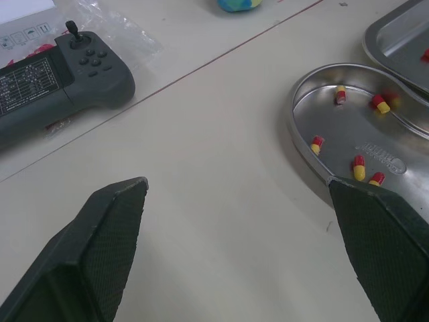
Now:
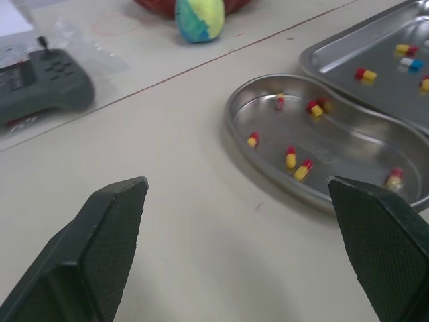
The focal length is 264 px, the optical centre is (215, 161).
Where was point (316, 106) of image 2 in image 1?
[384, 103]
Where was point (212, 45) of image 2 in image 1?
[253, 14]
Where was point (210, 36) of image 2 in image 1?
[252, 5]
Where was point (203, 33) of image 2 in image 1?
[245, 2]
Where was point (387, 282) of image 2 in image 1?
on the gripper
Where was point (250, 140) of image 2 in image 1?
[314, 146]
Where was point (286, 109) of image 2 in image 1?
[348, 104]
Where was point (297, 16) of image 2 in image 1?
out of view
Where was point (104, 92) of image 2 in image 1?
[142, 81]
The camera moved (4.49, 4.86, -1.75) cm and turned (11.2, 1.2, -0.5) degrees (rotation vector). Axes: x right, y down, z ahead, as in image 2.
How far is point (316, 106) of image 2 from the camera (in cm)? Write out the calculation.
In image 1: (384, 103)
Lens distortion: small
With the camera's turn undone = (384, 103) rotated by (-11.2, -1.2, 0.5) degrees = (373, 157)
Disparity in x = 373 - 316 = 57 px
Pixels from centre = 373 - 215 = 158 px
Depth = (focal length · move right - pixels from centre · move ahead) / disparity = (264 · 4.49 - 158 · (-1.75)) / 57 = (1185.36 - (-276.5)) / 57 = 1461.86 / 57 = 25.6 cm
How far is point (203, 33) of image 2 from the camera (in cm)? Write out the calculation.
In image 1: (245, 2)
Lens distortion: small
With the camera's turn undone = (245, 2) rotated by (-11.2, -1.2, 0.5) degrees = (238, 66)
Disparity in x = 238 - 203 = 35 px
Pixels from centre = 238 - 215 = 23 px
Depth = (focal length · move right - pixels from centre · move ahead) / disparity = (264 · 4.49 - 23 · (-1.75)) / 35 = (1185.36 - (-40.25)) / 35 = 1225.61 / 35 = 35.0 cm
